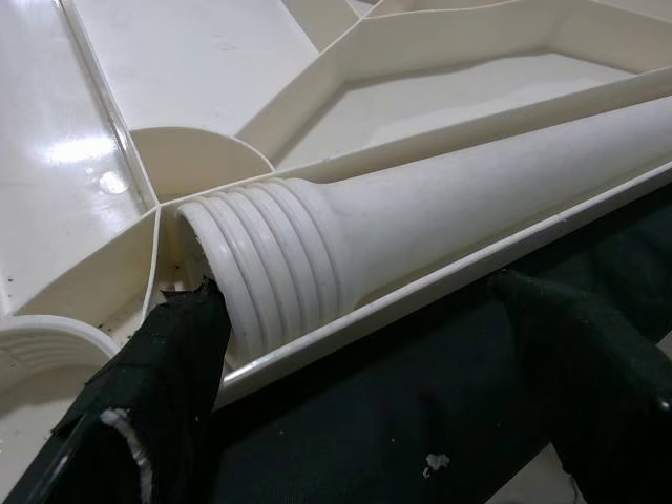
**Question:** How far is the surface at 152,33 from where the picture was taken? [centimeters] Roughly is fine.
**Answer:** 23 centimeters

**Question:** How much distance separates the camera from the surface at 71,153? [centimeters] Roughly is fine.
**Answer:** 19 centimeters

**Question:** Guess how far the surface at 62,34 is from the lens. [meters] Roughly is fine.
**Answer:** 0.22 meters

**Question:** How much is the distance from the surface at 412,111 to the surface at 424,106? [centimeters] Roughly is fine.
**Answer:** 1 centimeter

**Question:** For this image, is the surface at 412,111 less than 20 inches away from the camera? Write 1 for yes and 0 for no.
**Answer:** 1

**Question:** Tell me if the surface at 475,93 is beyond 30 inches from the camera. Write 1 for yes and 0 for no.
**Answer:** 0

